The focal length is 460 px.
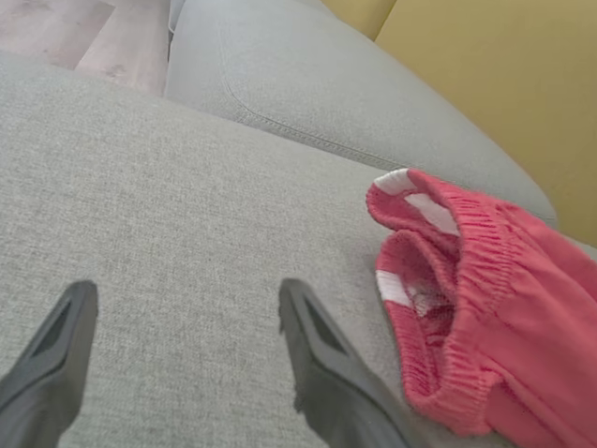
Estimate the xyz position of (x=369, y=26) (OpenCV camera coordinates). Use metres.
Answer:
(0.226, -0.657, 1.675)

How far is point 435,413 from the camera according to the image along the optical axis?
0.575ft

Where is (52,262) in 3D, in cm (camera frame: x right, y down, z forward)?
(-9.0, 1.4, 15.4)

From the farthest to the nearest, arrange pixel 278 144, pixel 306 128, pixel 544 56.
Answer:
pixel 544 56, pixel 306 128, pixel 278 144

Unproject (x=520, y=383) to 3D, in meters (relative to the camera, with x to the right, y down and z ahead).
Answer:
(0.079, 0.058, 0.183)

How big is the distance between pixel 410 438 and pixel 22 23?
1.74 metres

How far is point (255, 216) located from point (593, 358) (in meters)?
0.15

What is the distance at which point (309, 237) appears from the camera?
0.25 m

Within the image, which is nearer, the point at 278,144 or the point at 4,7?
the point at 278,144

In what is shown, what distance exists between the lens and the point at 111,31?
1689mm

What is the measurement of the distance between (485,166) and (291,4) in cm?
74.9

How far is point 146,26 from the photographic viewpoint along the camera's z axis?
75.96 inches

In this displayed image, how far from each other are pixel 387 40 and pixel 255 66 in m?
1.00

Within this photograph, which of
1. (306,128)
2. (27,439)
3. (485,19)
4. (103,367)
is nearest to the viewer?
(27,439)

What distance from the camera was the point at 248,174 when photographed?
11.22 inches

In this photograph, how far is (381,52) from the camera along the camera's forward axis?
3.884ft

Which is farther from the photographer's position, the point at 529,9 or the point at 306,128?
the point at 529,9

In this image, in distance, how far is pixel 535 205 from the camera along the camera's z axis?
2.427 ft

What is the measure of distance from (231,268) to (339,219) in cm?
10.3

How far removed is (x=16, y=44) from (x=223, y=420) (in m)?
1.47

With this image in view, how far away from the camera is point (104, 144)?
0.24 m

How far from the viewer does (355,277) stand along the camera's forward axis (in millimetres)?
239

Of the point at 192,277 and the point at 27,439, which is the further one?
the point at 192,277
